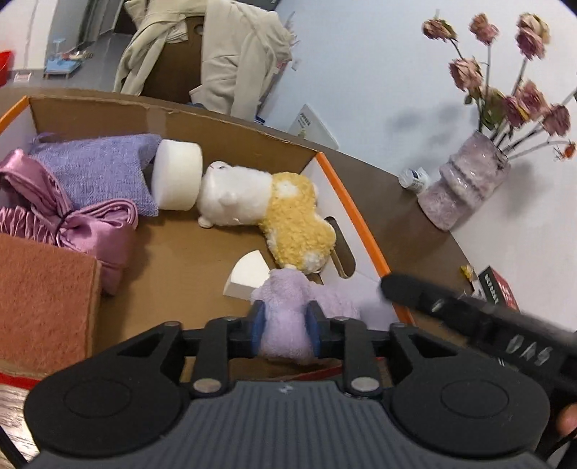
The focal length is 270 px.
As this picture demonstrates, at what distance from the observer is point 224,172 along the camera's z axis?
0.713 ft

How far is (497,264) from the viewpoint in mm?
484

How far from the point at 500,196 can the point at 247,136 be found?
0.591 metres

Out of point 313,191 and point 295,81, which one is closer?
point 313,191

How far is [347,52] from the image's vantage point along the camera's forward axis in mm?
1000

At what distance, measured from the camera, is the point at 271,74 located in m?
0.777

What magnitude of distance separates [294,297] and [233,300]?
6.8 centimetres

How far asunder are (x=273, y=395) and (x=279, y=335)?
78 millimetres

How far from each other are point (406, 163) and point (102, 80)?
243.2cm

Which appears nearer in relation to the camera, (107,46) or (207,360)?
(207,360)

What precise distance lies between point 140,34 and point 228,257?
0.798m

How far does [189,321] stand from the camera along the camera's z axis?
170mm

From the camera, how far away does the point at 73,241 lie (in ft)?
0.419

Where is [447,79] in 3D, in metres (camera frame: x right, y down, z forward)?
(0.480, -0.483, 0.594)

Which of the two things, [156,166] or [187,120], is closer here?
[156,166]

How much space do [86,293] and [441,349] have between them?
156 mm

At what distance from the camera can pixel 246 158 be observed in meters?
0.272

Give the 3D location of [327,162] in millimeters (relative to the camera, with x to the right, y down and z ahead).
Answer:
(42, -83, 277)

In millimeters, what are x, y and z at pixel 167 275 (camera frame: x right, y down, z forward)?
(-89, 25, 183)

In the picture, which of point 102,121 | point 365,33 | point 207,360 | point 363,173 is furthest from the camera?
point 365,33

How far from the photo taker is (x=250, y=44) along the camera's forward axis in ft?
2.227

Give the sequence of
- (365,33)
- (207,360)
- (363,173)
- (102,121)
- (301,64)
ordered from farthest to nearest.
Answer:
1. (301,64)
2. (365,33)
3. (363,173)
4. (102,121)
5. (207,360)

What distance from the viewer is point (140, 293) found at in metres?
0.164
